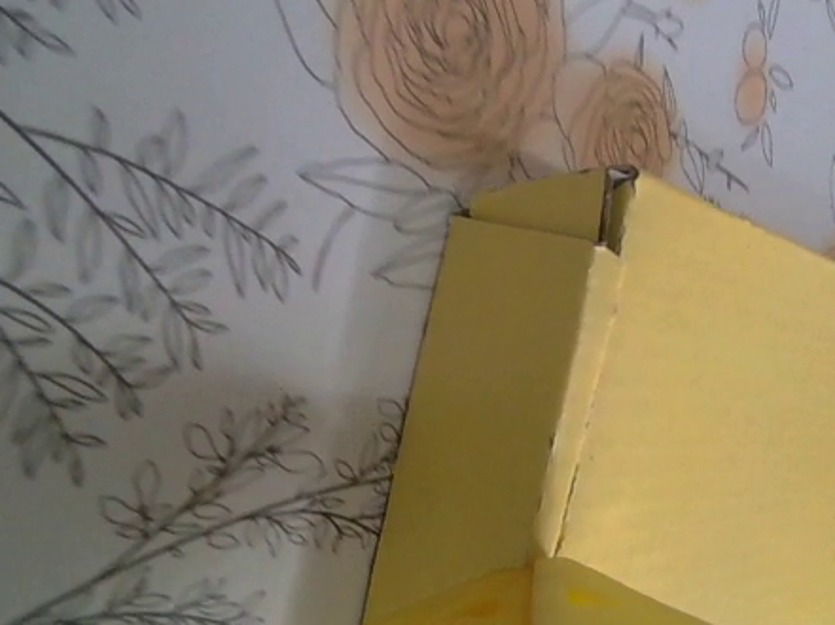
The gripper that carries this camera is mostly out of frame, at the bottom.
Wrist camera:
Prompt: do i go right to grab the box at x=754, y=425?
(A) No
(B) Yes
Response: B

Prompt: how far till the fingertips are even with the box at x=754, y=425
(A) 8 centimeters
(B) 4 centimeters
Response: B

